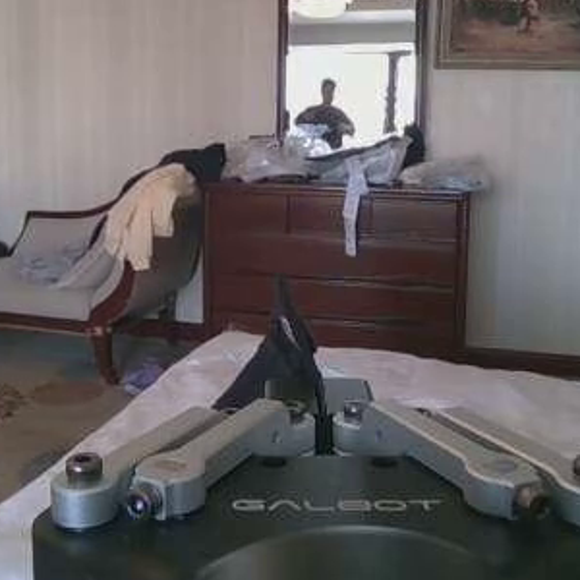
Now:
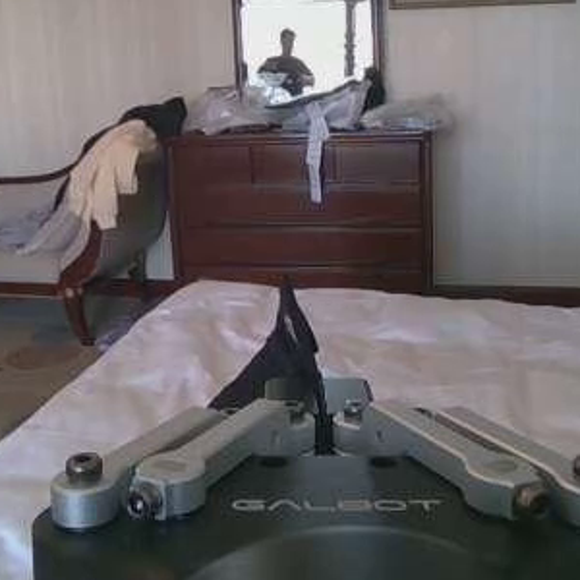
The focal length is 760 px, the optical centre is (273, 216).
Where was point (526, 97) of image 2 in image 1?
[568, 162]
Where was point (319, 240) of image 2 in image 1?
[351, 294]
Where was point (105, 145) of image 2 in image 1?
[144, 187]
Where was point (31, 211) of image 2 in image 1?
[67, 246]
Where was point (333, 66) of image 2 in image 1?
[373, 119]
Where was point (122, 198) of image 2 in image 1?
[157, 240]
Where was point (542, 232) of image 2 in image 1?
[578, 300]
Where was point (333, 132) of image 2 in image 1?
[371, 187]
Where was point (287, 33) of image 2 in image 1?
[328, 83]
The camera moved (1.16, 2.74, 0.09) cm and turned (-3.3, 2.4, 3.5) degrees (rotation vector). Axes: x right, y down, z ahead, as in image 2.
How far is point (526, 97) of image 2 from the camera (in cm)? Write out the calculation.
Match in image 1: (568, 162)
Lens distortion: small
With the camera's turn undone = (568, 162) rotated by (3.3, -2.4, -3.5) degrees = (529, 102)
Parallax in y = 102 - 97 = 5 px, too small to triangulate
Depth by eye ≈ 346.2 cm
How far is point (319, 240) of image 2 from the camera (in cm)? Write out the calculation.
Match in image 1: (351, 294)
Lens distortion: small
With the camera's turn undone = (351, 294) rotated by (3.3, -2.4, -3.5) degrees = (322, 246)
Parallax in y = 246 - 240 = 6 px, too small to triangulate
Depth by eye ≈ 329.8 cm
